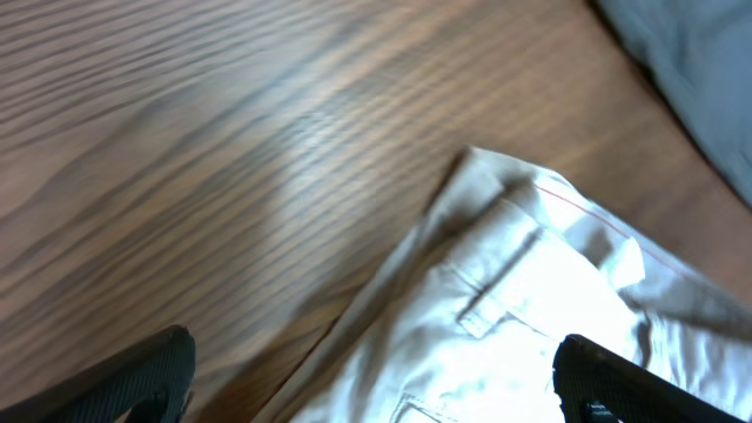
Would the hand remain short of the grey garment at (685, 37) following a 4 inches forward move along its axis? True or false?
True.
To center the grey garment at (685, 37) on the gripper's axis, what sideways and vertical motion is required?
7.9 inches to the right, then 2.6 inches up.
